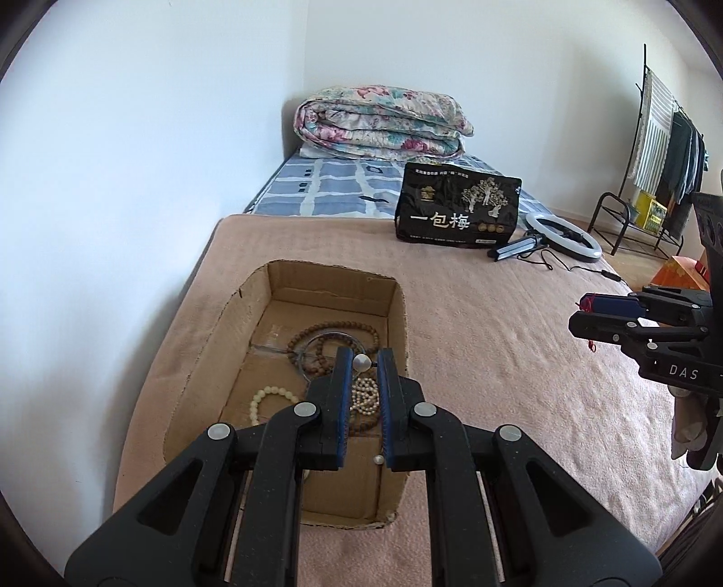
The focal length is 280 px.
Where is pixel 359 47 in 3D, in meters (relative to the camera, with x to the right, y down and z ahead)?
(-0.013, -1.254, 1.068)

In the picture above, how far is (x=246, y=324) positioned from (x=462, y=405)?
250 mm

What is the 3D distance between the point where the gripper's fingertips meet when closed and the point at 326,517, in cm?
15.5

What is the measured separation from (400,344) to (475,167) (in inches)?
49.33

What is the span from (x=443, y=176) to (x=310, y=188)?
17.51 inches

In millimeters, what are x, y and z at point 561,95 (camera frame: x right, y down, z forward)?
(1335, -1272, 1166)

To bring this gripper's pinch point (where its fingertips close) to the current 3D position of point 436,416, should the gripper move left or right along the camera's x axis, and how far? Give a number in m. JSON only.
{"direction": "right", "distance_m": 0.022}

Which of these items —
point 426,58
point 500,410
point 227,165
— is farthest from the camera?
point 426,58

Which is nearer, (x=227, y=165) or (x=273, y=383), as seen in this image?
(x=273, y=383)

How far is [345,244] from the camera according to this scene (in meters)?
0.488

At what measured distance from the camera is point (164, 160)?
28.2cm

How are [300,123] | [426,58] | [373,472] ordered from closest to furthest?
1. [373,472]
2. [300,123]
3. [426,58]

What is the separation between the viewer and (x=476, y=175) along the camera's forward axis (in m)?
0.436

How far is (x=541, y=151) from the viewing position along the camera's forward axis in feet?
4.738

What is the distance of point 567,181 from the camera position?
156.1 centimetres

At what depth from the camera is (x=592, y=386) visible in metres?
0.265

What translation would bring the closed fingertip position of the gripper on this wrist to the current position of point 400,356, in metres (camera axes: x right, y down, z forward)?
(0.035, 0.031, 0.121)

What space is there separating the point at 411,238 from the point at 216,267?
34.9 centimetres

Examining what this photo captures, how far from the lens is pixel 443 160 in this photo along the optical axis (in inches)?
42.98

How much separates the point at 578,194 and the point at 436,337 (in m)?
2.194

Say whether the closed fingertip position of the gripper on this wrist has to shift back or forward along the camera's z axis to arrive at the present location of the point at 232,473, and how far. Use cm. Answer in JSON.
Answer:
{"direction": "back", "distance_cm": 7.4}

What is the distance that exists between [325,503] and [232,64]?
28.31 inches

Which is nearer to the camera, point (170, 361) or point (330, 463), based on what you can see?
point (330, 463)

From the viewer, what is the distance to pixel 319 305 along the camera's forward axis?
1.144 feet

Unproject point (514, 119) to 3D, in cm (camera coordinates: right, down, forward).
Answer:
(94.4, -103.8, 132.1)

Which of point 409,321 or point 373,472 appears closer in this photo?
point 373,472

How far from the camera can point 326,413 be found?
79mm
